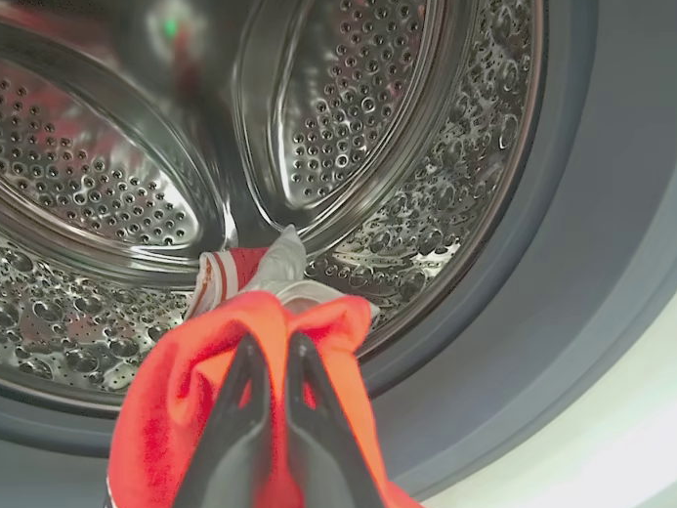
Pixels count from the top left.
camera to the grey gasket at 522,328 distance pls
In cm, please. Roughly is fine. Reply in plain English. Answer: From the lens, the grey gasket at 522,328 is about 18 cm away.
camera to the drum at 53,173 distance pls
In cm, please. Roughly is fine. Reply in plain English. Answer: From the lens, the drum at 53,173 is about 40 cm away.
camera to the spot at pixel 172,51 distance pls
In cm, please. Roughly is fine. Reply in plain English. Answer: From the lens, the spot at pixel 172,51 is about 38 cm away.
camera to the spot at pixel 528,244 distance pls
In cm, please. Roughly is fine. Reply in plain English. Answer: From the lens, the spot at pixel 528,244 is about 18 cm away.
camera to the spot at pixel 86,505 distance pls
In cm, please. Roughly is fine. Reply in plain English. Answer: From the lens, the spot at pixel 86,505 is about 18 cm away.
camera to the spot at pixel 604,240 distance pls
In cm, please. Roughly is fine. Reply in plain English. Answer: From the lens, the spot at pixel 604,240 is about 15 cm away.
